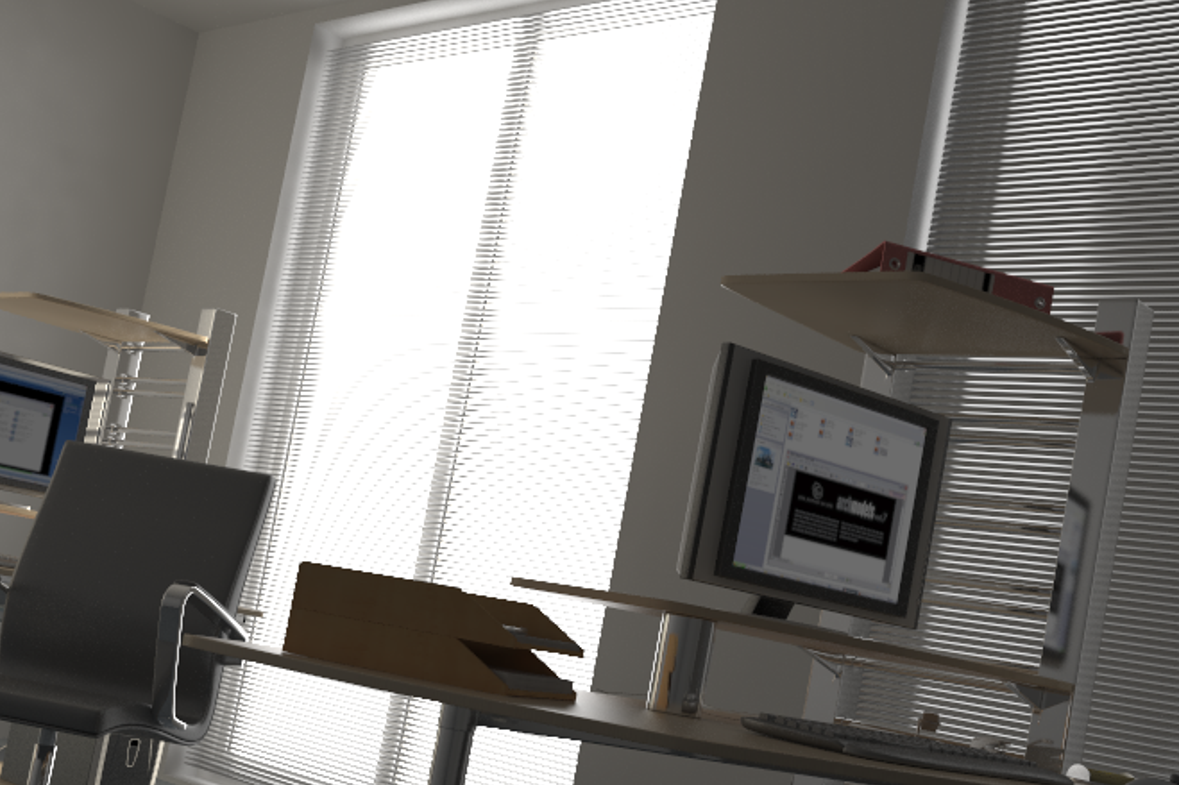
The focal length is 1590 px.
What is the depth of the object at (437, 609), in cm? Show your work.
Edges: (293, 596), (579, 644)
Actual size ≈ 37.0 cm
Size in the image = √((579 - 293)² + (644 - 596)²) = 290 px
Distance = focal length · actual size / size in the image = 1590 · 37.0 / 290 = 202.9 cm
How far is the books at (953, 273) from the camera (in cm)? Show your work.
Edges: (862, 256), (1053, 295)
Actual size ≈ 34.1 cm
Size in the image = √((1053 - 862)² + (295 - 256)²) = 195 px
Distance = focal length · actual size / size in the image = 1590 · 34.1 / 195 = 278.0 cm
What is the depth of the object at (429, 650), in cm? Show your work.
Edges: (287, 632), (570, 682)
Actual size ≈ 36.5 cm
Size in the image = √((570 - 287)² + (682 - 632)²) = 287 px
Distance = focal length · actual size / size in the image = 1590 · 36.5 / 287 = 202.2 cm
